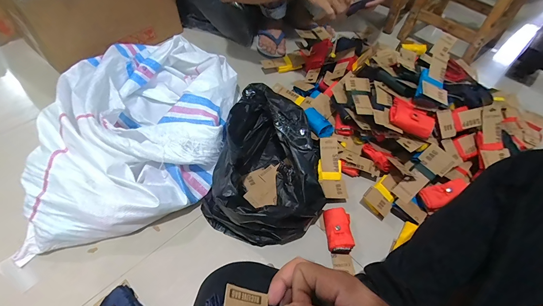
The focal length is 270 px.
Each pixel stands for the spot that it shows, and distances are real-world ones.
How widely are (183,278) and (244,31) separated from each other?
2.883 ft

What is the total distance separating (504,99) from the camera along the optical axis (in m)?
0.85

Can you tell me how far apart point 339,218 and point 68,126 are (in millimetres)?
646

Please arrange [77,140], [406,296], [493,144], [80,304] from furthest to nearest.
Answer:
1. [493,144]
2. [77,140]
3. [80,304]
4. [406,296]

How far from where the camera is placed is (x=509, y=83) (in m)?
1.08

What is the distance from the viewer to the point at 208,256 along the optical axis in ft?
1.99

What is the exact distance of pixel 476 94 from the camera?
0.76 m

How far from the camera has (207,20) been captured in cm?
108.7

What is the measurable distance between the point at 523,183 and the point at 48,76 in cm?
129.0

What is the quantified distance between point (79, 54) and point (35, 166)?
441 millimetres

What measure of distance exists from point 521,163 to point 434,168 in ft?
0.79

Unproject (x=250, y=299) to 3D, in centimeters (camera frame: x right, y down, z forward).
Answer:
(-1.8, 12.7, 23.6)

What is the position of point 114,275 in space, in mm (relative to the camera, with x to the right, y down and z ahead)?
(-331, 258, 575)

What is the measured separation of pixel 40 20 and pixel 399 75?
100.0 cm

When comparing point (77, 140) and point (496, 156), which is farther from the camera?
point (496, 156)

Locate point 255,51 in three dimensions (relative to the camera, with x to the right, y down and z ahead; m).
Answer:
(-0.061, -0.392, 1.052)

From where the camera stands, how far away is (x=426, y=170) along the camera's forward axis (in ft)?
2.19

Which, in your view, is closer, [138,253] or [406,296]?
[406,296]

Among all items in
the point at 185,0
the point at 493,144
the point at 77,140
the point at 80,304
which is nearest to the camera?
the point at 80,304

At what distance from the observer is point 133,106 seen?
812 mm

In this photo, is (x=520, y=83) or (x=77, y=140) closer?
(x=77, y=140)

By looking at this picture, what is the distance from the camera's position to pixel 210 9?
1.04 metres

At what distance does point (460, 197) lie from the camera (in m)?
0.46
